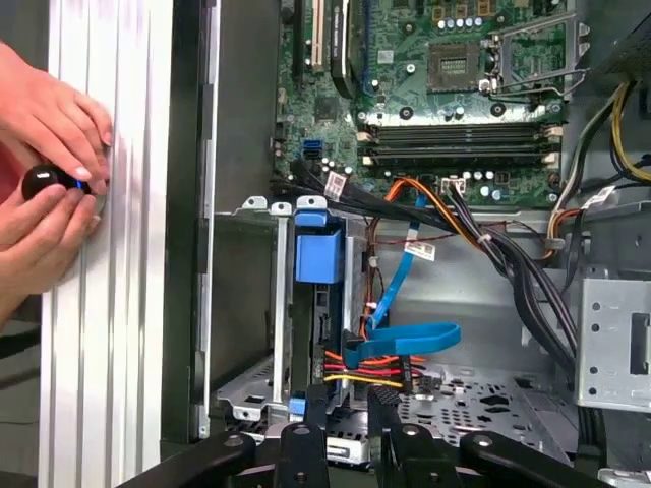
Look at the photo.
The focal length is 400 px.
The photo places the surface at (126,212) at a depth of 0.448 metres.
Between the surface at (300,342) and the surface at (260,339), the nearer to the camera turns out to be the surface at (300,342).
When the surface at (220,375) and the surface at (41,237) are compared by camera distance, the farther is the surface at (41,237).
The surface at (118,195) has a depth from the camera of 0.451 metres.
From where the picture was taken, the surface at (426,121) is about 0.352 metres away.
